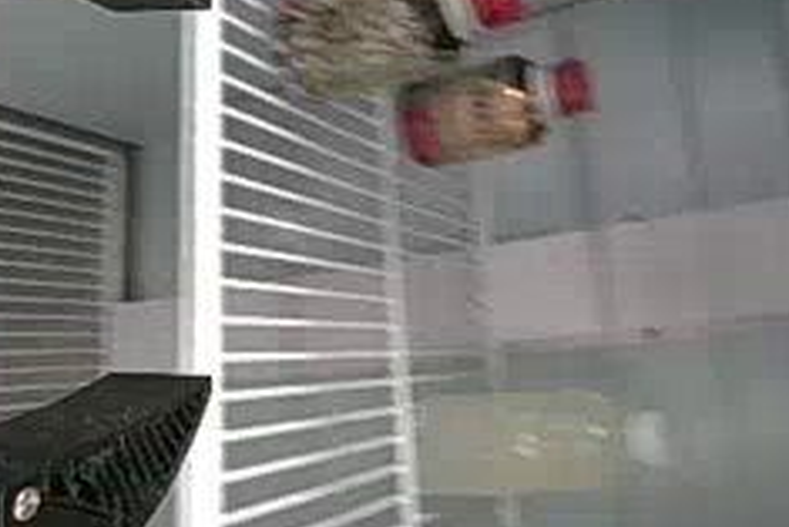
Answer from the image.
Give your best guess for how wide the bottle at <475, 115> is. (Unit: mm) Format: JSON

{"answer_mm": 58}

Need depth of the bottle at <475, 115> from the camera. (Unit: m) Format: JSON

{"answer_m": 0.481}

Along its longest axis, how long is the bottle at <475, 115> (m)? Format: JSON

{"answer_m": 0.126}

